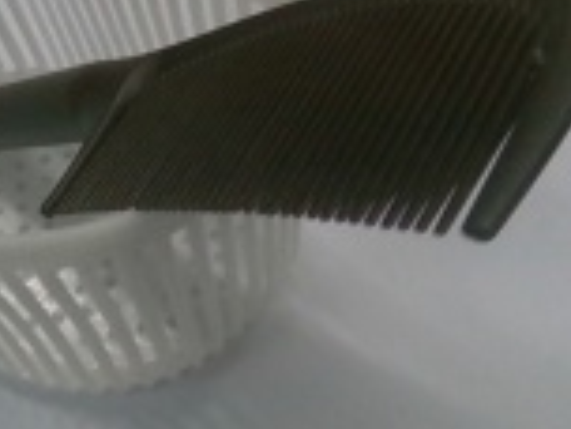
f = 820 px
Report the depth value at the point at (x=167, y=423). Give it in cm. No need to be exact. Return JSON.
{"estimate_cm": 21}

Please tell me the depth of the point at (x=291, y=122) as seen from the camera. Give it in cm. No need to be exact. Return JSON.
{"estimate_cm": 13}

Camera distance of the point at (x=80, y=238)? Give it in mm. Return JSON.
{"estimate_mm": 141}

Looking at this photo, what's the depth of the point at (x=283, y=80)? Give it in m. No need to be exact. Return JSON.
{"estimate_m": 0.14}

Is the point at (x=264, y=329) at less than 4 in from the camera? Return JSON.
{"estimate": false}

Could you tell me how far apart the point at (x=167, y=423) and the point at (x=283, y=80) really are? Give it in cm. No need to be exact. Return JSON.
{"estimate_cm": 12}

